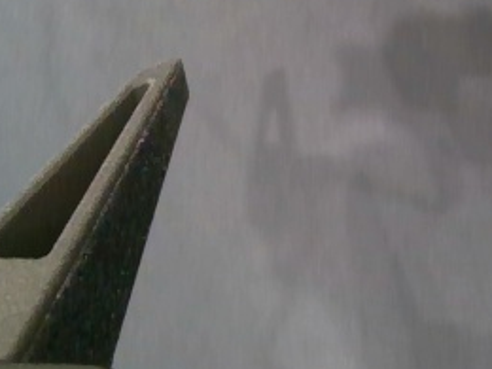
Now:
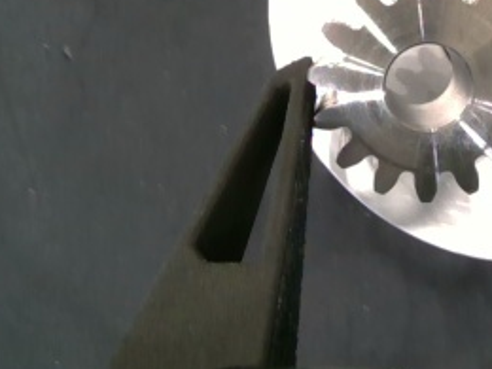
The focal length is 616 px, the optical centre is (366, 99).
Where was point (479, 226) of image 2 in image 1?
out of view
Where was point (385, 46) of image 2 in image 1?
out of view
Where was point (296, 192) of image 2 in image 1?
on the gripper
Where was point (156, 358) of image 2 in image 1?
on the gripper
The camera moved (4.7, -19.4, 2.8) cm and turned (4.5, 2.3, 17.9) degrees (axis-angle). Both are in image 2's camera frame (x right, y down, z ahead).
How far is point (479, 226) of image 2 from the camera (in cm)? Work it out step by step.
Match in image 1: out of view, so can't triangulate
Depth by eye: about 17.3 cm
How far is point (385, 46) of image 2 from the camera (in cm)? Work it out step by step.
Match in image 1: out of view, so can't triangulate
Depth by eye: about 10.5 cm
